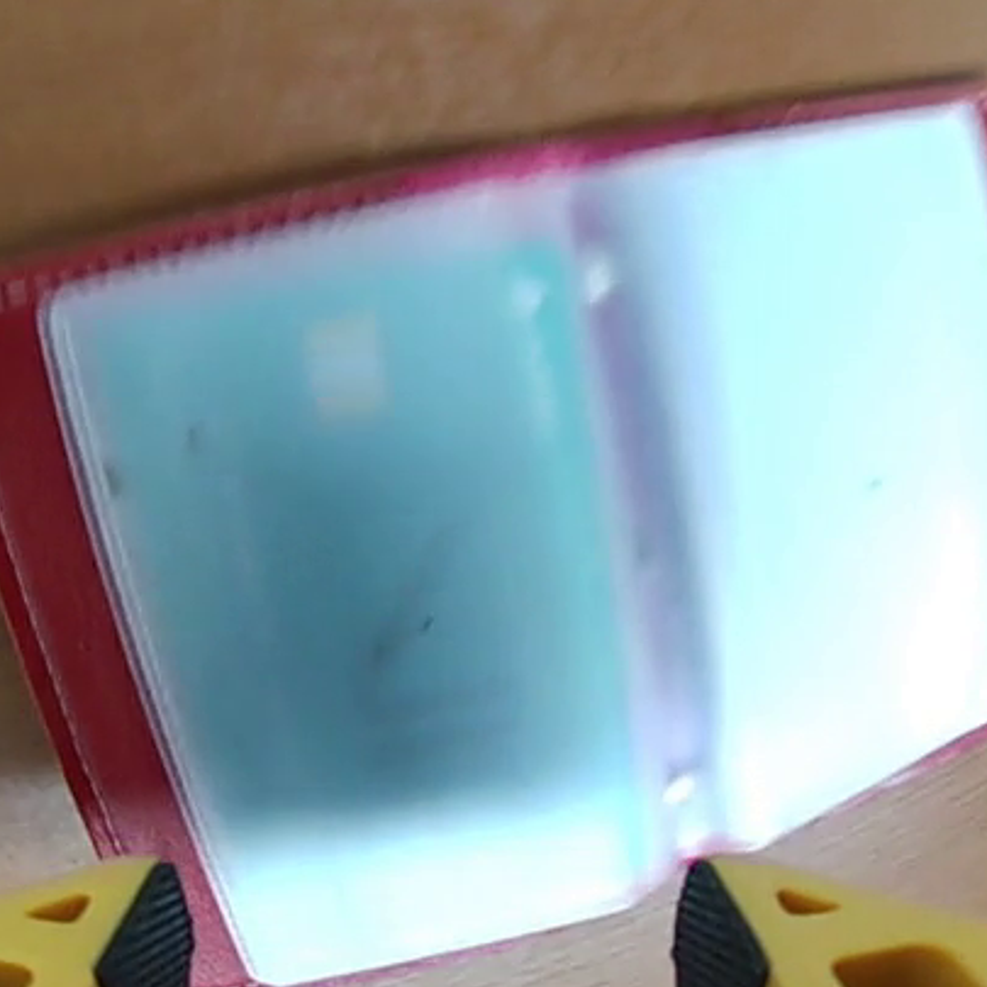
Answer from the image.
For the teal credit card, the stationary target, which direction must the card holder located at (542, 522) be moved horizontally in the image?
left

i'm wondering: would 0.05 m forward take the fingertips past the teal credit card? Answer yes or no.
yes

Is advancing the gripper 0.054 m too little to take its fingertips up to the card holder located at (542, 522)? Answer yes or no.
no

